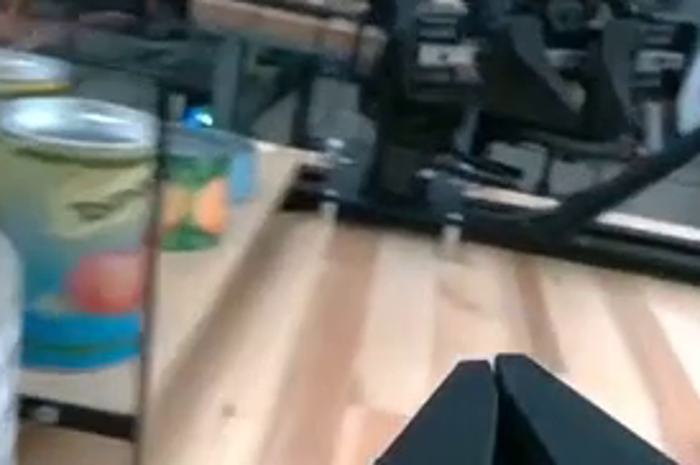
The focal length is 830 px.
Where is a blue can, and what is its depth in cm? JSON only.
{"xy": [75, 146], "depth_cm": 30.5}
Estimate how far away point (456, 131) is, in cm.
71.4
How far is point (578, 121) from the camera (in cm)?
50.0
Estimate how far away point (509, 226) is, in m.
0.73
